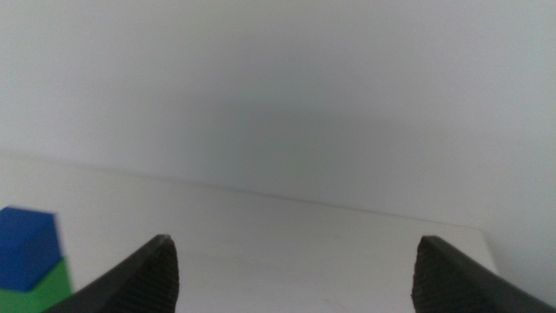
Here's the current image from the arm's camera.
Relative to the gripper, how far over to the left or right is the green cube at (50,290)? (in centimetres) Should be 22.4 centimetres to the left.
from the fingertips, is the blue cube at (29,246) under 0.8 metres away Yes.
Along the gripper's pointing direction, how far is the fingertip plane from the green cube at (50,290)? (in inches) That'd be 8.1 inches.
